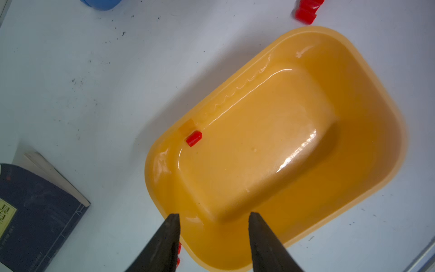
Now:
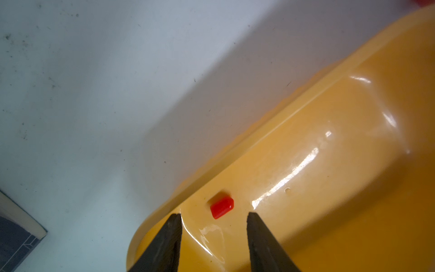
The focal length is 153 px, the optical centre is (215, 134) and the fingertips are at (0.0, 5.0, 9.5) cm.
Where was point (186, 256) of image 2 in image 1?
[181, 199]
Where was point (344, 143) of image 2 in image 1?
[290, 117]
